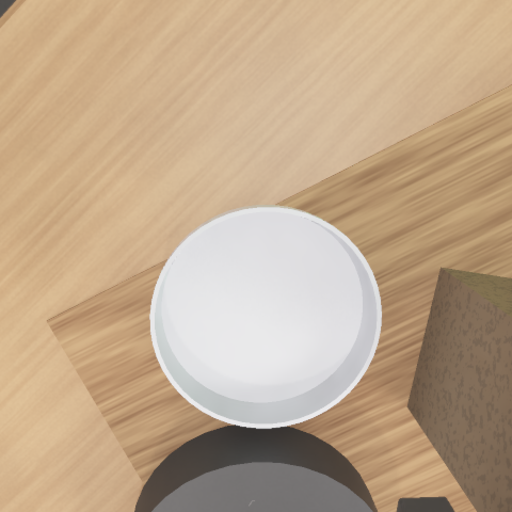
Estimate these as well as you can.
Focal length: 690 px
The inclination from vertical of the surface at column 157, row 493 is 0 degrees.
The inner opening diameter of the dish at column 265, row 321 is 4.9 centimeters.
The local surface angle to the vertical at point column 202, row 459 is 0 degrees.
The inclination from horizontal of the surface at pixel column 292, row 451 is 90 degrees.
